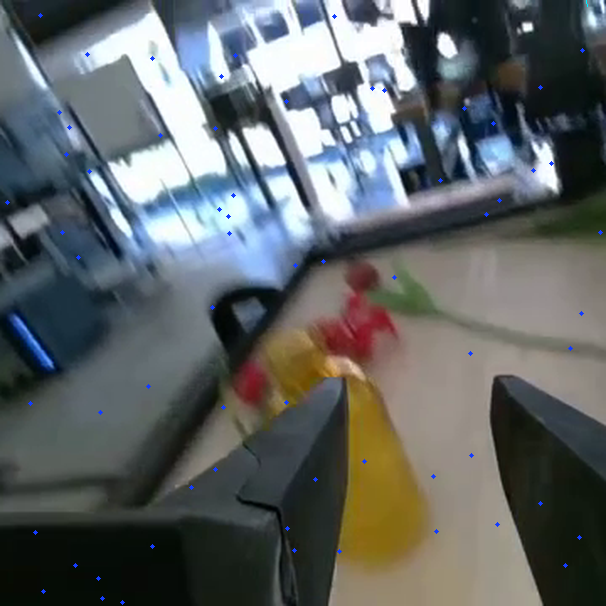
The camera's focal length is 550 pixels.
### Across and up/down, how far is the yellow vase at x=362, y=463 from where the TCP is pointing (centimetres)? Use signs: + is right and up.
-1.4, -11.2

